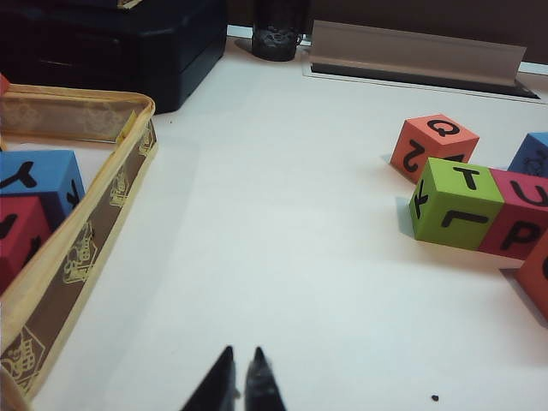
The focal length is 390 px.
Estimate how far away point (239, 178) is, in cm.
35.9
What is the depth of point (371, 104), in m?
0.535
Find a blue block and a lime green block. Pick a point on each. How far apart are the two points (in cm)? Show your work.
Blue block: pixel (46, 175), depth ≈ 24.7 cm
Lime green block: pixel (455, 205), depth ≈ 29.3 cm
Gap across the image ≈ 28.0 cm
Depth gap = 29.3 − 24.7 = 4.6 cm
Straight-line distance = √(gap across the image² + depth gap²) = √(28.0² + 4.6²) = 28.4 cm
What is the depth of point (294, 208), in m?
0.333
